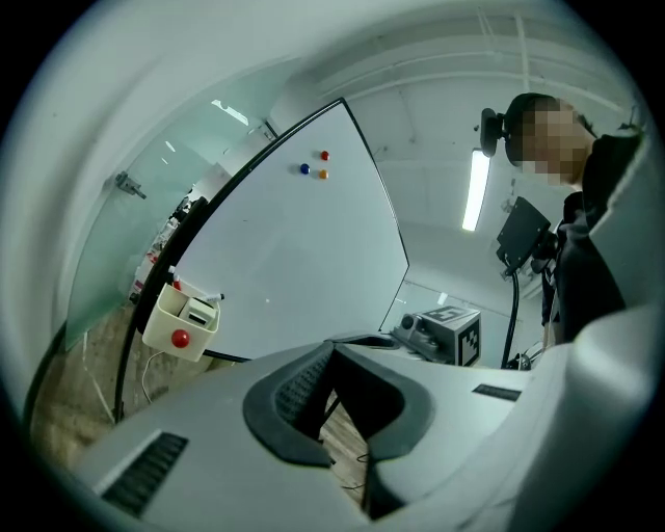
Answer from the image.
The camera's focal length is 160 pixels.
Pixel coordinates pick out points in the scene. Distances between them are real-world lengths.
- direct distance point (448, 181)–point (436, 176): 21 centimetres.
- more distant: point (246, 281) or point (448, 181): Point (448, 181).
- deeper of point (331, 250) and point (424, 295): Point (424, 295).
